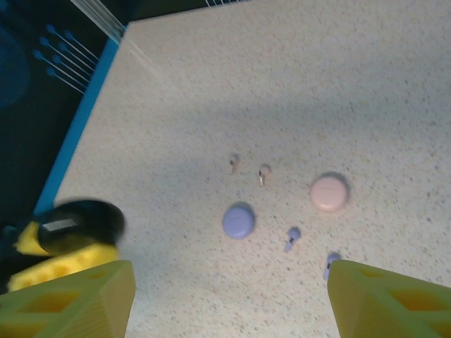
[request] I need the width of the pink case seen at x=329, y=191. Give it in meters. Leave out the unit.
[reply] 0.048
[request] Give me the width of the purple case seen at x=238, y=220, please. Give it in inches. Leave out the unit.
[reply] 1.9
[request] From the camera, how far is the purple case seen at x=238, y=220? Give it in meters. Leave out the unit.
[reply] 0.409
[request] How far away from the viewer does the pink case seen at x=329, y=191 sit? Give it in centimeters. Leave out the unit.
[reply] 36.7
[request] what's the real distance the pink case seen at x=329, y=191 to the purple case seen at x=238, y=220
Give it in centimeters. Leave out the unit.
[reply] 13.4
